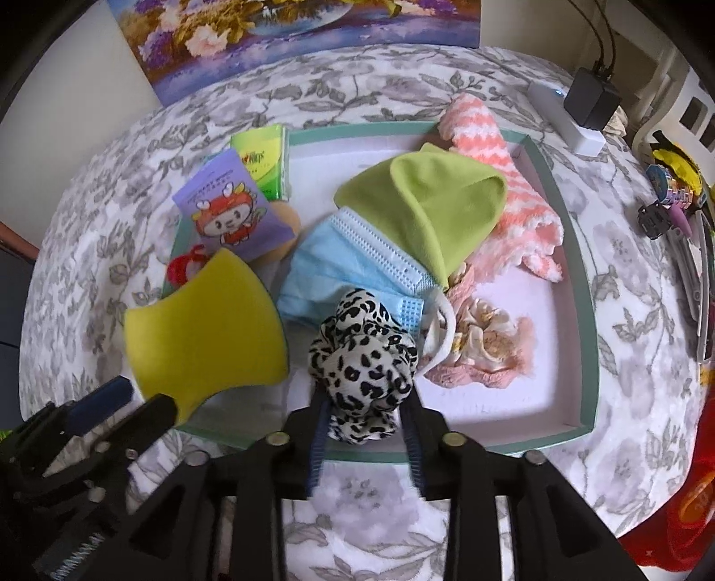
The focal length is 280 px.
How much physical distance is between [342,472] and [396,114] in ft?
1.015

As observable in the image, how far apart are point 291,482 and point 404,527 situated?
12.5cm

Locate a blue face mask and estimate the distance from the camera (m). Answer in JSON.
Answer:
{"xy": [349, 268], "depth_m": 0.153}

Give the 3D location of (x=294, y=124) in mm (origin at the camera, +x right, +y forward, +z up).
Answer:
(-71, 231, 200)

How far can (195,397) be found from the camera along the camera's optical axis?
0.121 meters

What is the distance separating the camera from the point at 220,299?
0.404 ft

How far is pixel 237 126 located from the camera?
24.5 centimetres

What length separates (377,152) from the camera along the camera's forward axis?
0.669 feet

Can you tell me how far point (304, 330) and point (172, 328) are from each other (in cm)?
8.3

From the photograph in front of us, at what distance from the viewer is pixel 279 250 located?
181mm

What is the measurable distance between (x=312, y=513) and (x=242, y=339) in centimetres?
12.5

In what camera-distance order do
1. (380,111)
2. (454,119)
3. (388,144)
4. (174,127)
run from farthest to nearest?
(174,127) > (380,111) > (388,144) > (454,119)

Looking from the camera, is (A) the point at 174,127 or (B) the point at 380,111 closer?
(B) the point at 380,111

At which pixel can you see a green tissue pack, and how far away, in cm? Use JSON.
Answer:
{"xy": [262, 161], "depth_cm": 17.1}

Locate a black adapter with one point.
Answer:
(576,116)

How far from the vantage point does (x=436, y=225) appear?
0.130 metres

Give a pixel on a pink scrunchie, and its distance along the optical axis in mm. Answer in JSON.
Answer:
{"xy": [482, 344], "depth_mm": 115}

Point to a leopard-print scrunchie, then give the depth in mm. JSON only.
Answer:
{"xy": [361, 366], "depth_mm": 101}

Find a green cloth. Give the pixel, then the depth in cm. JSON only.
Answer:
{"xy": [437, 201], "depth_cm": 12.6}

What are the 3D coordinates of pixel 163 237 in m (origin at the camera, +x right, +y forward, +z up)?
(-0.202, 0.218, 0.078)

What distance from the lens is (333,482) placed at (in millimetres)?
151

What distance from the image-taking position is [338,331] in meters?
0.121

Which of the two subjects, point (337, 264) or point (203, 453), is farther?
point (337, 264)
